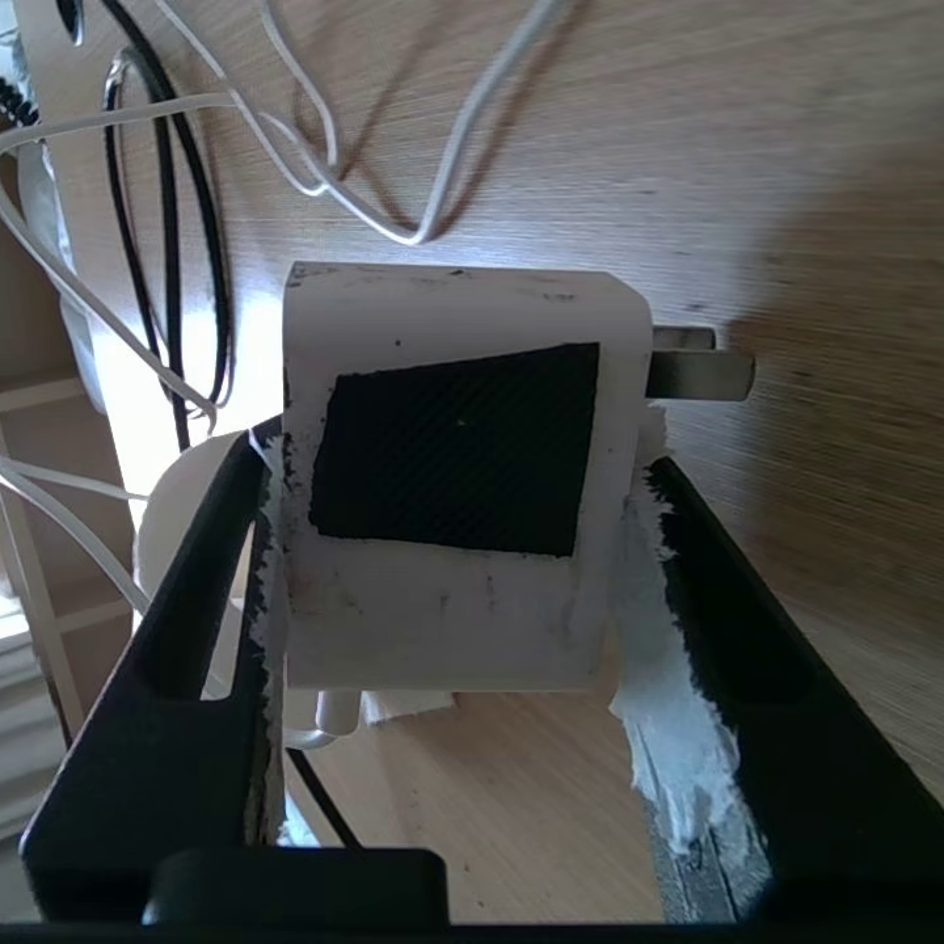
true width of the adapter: 4.6 centimetres.
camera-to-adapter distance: 11.2 centimetres.
